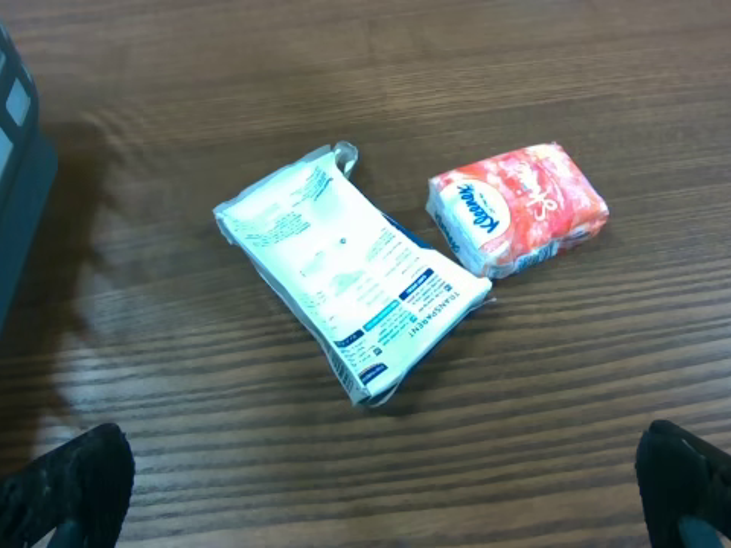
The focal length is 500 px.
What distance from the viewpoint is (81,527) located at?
8.4 centimetres

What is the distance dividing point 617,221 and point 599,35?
16.3 centimetres

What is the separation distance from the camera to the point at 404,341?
201 mm

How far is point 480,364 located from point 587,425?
0.051 meters

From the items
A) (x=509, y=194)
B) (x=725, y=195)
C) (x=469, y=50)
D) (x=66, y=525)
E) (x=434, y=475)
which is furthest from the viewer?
(x=469, y=50)

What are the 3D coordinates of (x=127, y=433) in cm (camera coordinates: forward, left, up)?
(21.3, 10.1, -6.8)

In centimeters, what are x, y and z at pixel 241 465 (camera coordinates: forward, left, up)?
(20.5, 5.1, -7.9)

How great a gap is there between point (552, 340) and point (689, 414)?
6.5 centimetres

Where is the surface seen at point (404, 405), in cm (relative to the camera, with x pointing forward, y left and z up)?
(21.4, -1.7, -5.7)

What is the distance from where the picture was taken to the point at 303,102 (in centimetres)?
31.1

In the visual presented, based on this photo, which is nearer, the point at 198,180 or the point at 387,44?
the point at 198,180

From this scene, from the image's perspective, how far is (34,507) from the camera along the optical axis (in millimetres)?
72

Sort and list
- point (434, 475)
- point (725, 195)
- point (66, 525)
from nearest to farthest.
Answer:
1. point (66, 525)
2. point (434, 475)
3. point (725, 195)

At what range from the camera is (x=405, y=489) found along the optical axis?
0.197m

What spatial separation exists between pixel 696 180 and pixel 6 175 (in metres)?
0.353

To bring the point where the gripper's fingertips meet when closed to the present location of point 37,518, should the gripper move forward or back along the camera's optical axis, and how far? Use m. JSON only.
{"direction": "back", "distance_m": 0.023}

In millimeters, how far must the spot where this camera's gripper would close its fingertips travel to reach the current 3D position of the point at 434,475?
117

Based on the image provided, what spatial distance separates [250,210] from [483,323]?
0.122 metres

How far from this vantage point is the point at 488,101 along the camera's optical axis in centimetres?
30.7

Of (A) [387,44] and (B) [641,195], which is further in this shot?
(A) [387,44]

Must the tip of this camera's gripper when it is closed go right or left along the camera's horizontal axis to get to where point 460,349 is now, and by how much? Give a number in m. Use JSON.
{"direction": "right", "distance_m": 0.040}

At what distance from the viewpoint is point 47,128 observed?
306 mm

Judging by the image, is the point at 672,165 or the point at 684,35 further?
the point at 684,35

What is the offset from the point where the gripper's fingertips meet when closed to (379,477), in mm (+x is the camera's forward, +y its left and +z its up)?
(105, -2, -48)

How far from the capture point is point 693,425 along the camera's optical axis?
0.670ft

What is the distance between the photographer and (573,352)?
0.223m

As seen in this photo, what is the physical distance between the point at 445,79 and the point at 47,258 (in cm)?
25.2
